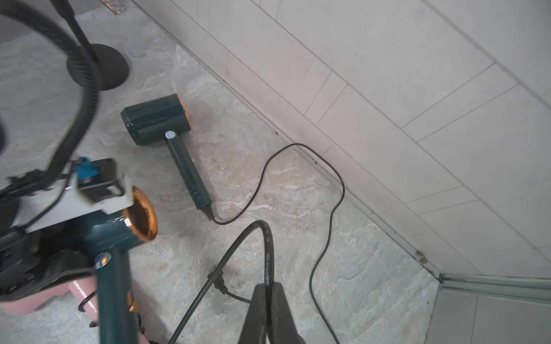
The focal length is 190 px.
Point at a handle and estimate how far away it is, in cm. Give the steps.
Position in the image: (180, 155)
Edge pixels: (169, 130), (205, 206)
Span in pixels = √((205 − 169)² + (206 − 130)²) = 84 px
Physical span ≈ 16.6 cm
Depth = focal length × physical span / span in pixels = 190 × 16.6 / 84 = 37.5 cm
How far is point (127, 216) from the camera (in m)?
0.219
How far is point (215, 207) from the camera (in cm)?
42.1
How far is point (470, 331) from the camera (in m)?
0.397
